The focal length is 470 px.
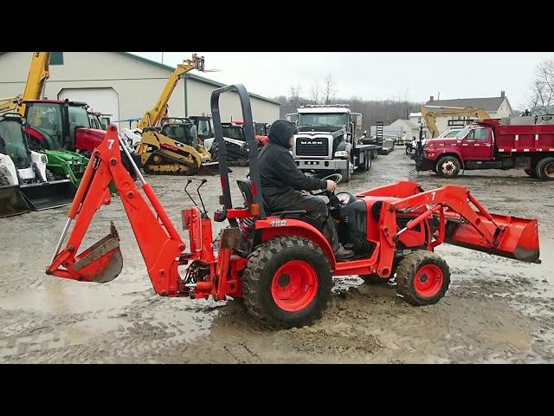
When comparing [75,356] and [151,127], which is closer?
[75,356]

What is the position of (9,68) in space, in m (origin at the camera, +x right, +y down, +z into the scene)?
(-15.66, -8.17, 27.73)

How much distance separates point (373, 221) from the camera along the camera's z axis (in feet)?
15.8

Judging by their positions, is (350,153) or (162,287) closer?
(162,287)

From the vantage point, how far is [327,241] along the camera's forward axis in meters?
4.48

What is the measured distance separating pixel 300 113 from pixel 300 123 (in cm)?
39

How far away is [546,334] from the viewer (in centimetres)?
415

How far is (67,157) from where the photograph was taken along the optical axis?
11812mm

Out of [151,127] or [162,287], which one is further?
[151,127]

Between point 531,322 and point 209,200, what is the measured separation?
8.66m

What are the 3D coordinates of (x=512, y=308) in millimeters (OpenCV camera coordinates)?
(2366, 1006, 4777)

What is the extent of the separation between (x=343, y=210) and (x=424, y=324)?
52.5 inches

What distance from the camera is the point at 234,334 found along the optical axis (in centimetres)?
413

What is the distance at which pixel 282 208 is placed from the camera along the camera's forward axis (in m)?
4.31

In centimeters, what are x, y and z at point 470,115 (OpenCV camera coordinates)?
(1074, -512, 2634)

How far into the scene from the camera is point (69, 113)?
1388 cm

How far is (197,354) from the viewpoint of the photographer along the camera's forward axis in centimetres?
378

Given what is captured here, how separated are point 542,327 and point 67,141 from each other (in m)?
13.0

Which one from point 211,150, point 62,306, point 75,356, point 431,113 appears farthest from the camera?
point 431,113

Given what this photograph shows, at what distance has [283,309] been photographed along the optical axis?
4.11 m

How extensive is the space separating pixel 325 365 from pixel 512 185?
14.3 meters

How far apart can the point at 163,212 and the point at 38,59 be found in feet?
39.9

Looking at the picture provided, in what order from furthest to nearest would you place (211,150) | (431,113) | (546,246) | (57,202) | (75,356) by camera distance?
(431,113) → (211,150) → (57,202) → (546,246) → (75,356)
